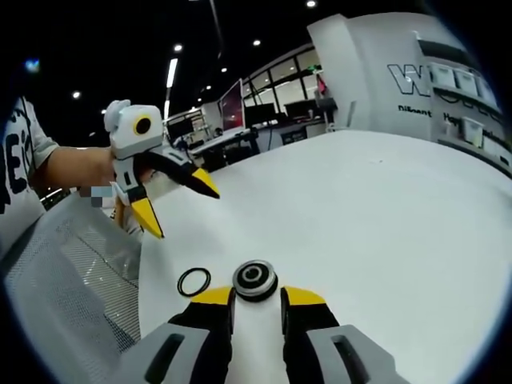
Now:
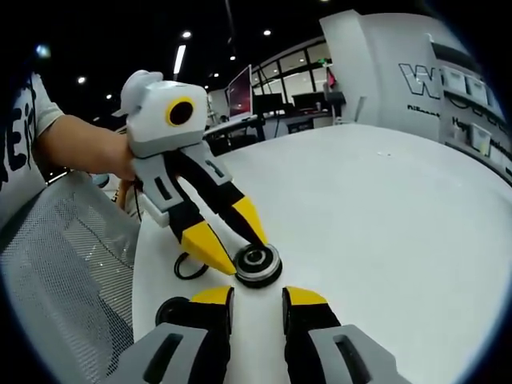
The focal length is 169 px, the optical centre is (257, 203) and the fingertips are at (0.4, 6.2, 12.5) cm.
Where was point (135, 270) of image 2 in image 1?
[140, 287]
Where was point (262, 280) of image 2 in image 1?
[259, 294]
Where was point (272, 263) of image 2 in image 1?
[268, 279]
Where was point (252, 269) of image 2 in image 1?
[250, 285]
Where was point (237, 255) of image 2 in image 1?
[235, 273]
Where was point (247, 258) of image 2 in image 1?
[245, 275]
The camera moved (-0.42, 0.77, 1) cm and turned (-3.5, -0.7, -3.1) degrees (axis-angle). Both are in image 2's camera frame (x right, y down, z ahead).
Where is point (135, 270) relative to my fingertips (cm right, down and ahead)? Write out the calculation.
Same point in image 1: (140, 287)
Lens distortion: too large to triangulate
Depth ≈ 16.9 cm
Right of the camera ≈ -16.4 cm
Down from the camera ≈ 9.0 cm
From the fingertips = (right, down, depth) − fingertips = (-16.4, 9.0, 16.9) − (0.4, 6.2, 12.5) = (-16.8, 2.8, 4.4) cm
Would closing now pinch that exact spot? no
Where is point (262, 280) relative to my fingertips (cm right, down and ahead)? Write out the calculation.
Same point in image 1: (259, 294)
Lens distortion: small
Without the rotation = (259, 294) rotated by (3.5, 0.7, 3.1) degrees = (256, 281)
Disparity in x = 256 − 262 = -6 px, too small to triangulate
Depth ≈ 12.7 cm
Right of the camera ≈ 0.4 cm
Down from the camera ≈ 6.2 cm
From the fingertips = (right, down, depth) − fingertips = (0.4, 6.2, 12.7) − (0.4, 6.2, 12.5) = (0.0, 0.0, 0.2) cm
Would closing now pinch that exact spot? yes
